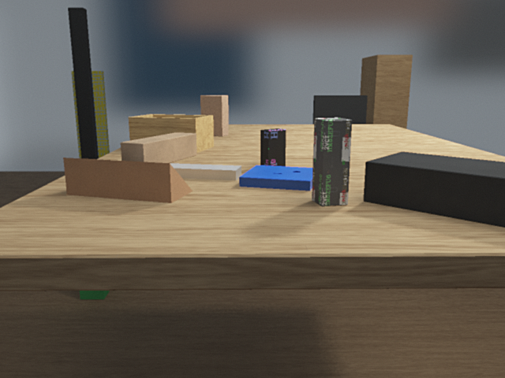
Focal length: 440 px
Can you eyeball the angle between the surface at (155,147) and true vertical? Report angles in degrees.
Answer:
0 degrees
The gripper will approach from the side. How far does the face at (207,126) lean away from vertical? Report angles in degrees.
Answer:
0 degrees
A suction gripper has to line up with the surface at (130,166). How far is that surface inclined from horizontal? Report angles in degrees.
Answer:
90 degrees
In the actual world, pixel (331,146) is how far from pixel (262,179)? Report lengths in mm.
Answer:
123 millimeters
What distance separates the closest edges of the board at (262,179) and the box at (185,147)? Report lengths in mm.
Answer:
166 millimeters
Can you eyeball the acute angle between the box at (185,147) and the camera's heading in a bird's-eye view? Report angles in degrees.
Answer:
24 degrees
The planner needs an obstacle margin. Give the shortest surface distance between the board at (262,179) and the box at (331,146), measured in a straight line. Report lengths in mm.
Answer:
42 millimeters
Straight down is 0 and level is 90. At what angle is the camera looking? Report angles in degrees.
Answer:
77 degrees
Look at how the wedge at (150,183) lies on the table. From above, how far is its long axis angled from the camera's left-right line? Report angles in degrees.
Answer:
16 degrees
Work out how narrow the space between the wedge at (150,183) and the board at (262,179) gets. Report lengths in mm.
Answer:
61 millimeters
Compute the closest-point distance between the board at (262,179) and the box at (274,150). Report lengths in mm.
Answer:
37 millimeters
